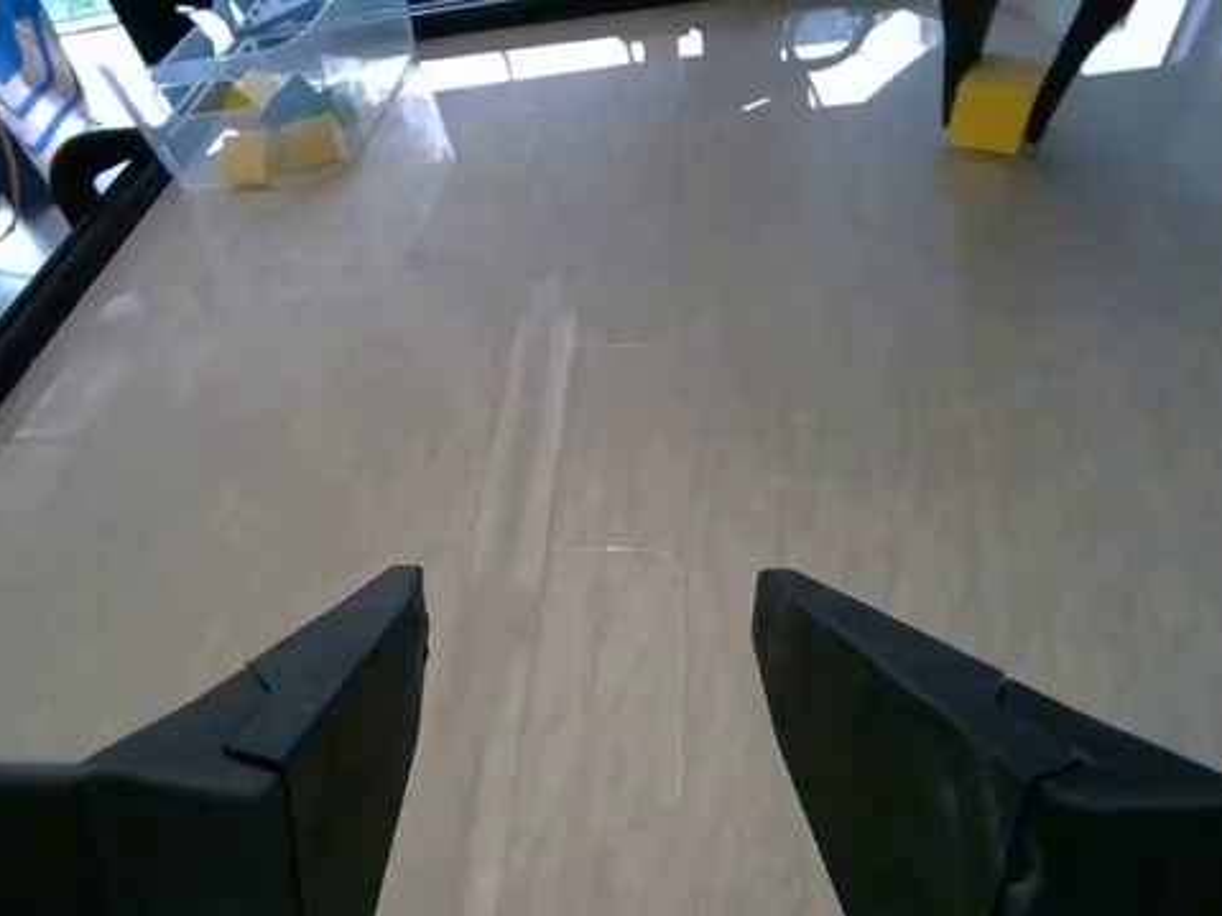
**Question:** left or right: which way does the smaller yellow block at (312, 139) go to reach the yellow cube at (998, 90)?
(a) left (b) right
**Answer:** (b) right

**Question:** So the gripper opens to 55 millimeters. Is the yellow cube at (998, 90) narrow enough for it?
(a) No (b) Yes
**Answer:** (b) Yes

